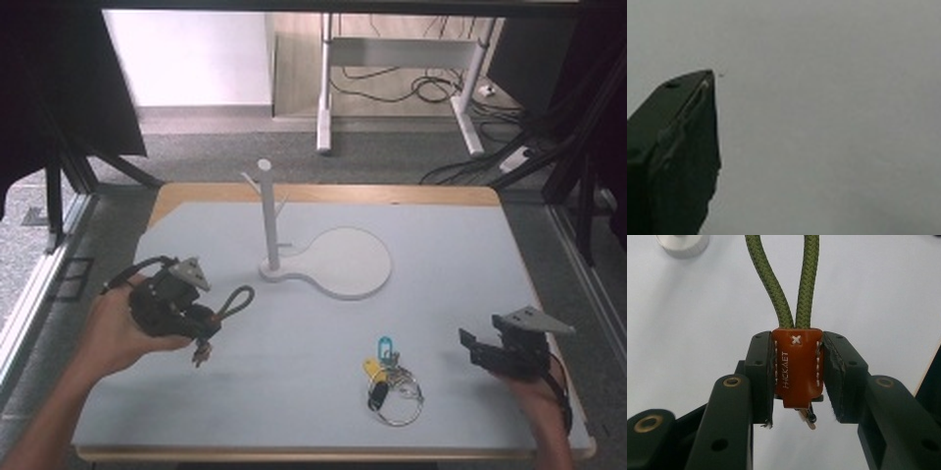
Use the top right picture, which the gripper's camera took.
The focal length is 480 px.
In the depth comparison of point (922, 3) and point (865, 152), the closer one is point (865, 152).
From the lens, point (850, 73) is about 165 mm away.
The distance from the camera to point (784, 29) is 176 mm.
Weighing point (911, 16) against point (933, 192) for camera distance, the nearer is point (933, 192).
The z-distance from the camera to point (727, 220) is 141 mm.
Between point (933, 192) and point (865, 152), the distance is 23 mm.
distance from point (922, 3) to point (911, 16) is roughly 9 mm
